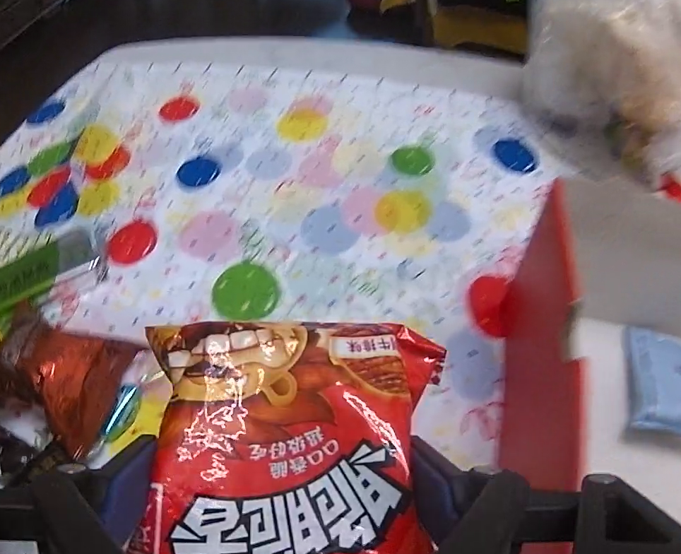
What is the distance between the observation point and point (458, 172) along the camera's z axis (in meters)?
0.440

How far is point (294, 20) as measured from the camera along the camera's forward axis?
2391 millimetres

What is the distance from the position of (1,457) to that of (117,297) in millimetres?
138

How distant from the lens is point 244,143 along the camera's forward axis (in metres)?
0.458

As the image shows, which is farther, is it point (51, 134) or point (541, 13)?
point (51, 134)

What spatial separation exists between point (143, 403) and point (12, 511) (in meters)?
0.233

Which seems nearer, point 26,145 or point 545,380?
point 545,380

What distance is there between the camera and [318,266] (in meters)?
0.364

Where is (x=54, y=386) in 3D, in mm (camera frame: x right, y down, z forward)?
(-152, 57, 248)

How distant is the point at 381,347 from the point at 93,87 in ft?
1.801

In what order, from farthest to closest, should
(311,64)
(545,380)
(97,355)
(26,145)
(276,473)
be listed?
1. (311,64)
2. (26,145)
3. (97,355)
4. (545,380)
5. (276,473)

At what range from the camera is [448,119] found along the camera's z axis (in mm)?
493

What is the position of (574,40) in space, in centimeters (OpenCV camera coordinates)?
(20.7, -20.7, 39.4)

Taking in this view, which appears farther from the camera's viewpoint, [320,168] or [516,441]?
[320,168]

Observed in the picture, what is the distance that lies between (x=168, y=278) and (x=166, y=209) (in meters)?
0.075

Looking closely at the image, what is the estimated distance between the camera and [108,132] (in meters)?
0.472

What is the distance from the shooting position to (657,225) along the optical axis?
0.275m

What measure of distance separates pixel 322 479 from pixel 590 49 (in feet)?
1.377

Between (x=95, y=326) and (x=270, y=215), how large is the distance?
0.503ft

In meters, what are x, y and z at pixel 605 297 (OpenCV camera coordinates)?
(0.178, 0.011, 0.323)

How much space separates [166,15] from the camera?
2485mm

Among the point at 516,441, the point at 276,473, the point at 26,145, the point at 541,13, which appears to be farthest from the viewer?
the point at 26,145

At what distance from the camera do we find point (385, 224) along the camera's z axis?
1.294 feet
